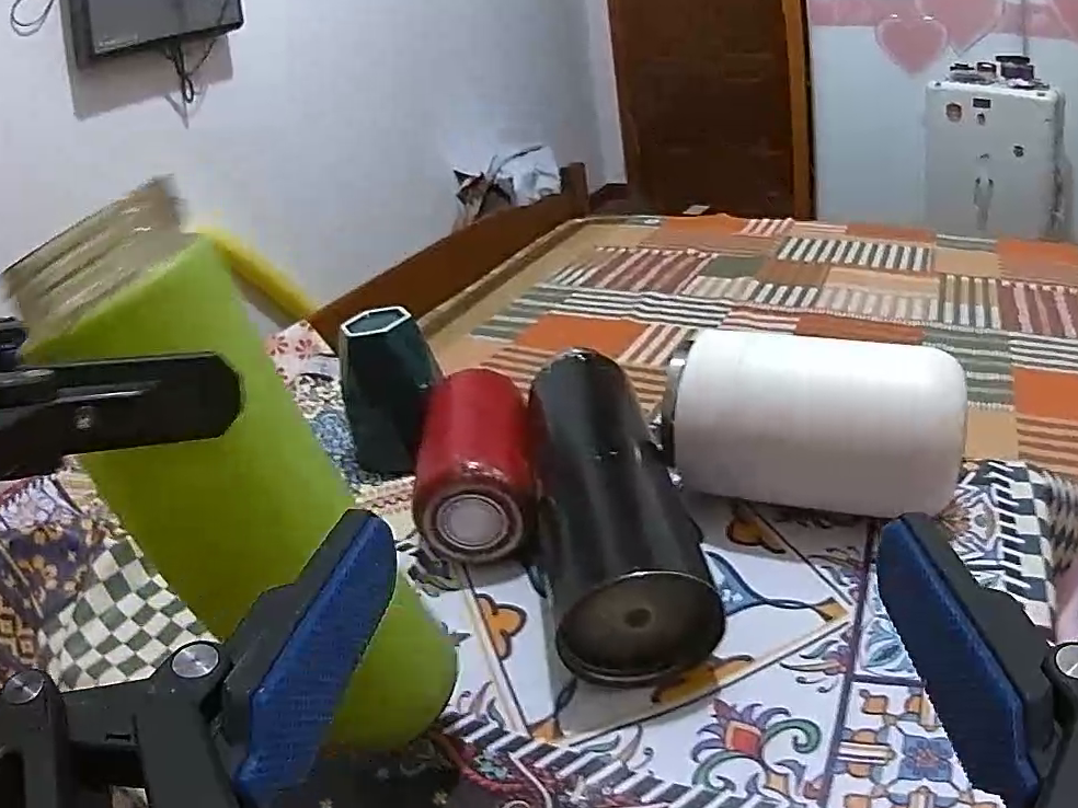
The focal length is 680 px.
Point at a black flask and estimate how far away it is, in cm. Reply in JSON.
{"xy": [619, 529], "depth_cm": 23.7}
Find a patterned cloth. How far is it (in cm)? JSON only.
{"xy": [761, 715], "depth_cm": 22.2}
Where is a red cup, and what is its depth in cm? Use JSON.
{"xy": [477, 463], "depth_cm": 29.7}
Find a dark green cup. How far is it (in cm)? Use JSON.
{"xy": [383, 387], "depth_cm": 38.2}
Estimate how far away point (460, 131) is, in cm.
207.9
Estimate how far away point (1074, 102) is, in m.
1.631
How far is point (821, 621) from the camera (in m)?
0.260
